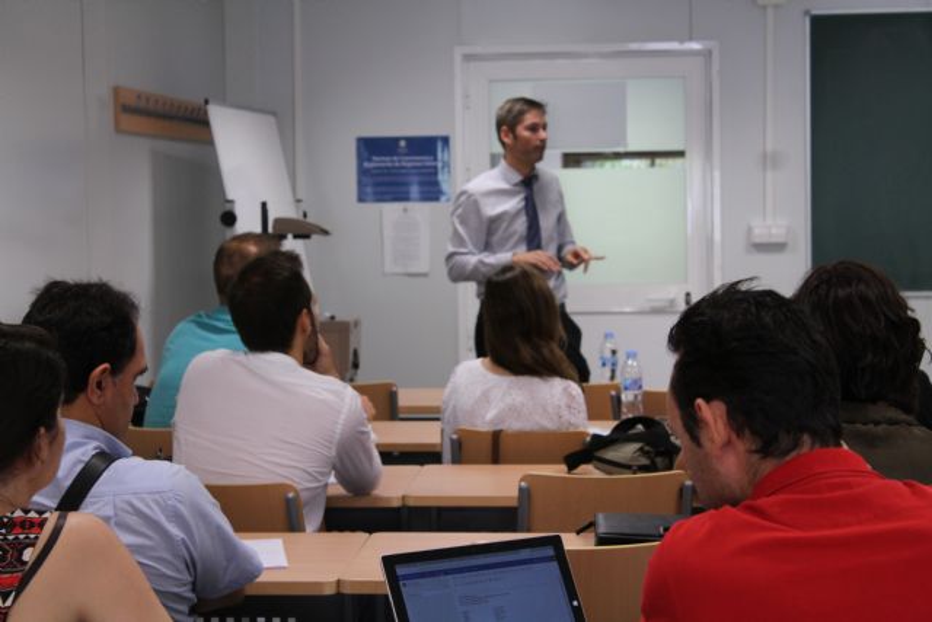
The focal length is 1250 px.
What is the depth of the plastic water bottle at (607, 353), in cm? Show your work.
Endpoints: (608, 331), (608, 381)
Physical size ≈ 28.6 cm
Size in the image = 381 - 331 = 50 px
Depth = focal length × physical size / size in the image = 1250 × 28.6 / 50 = 715.0 cm
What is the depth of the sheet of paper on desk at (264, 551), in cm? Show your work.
Endpoints: (245, 543), (284, 544)
Physical size ≈ 8.6 cm
Size in the image = √((284 - 245)² + (544 - 543)²) = 39 px
Depth = focal length × physical size / size in the image = 1250 × 8.6 / 39 = 275.6 cm
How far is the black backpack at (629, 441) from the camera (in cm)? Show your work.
Endpoints: (564, 457), (679, 452)
Physical size ≈ 32.9 cm
Size in the image = √((679 - 564)² + (457 - 452)²) = 115 px
Depth = focal length × physical size / size in the image = 1250 × 32.9 / 115 = 357.6 cm
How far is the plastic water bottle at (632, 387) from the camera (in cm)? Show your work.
Endpoints: (631, 349), (632, 415)
Physical size ≈ 28.3 cm
Size in the image = √((632 - 631)² + (415 - 349)²) = 66 px
Depth = focal length × physical size / size in the image = 1250 × 28.3 / 66 = 536.0 cm
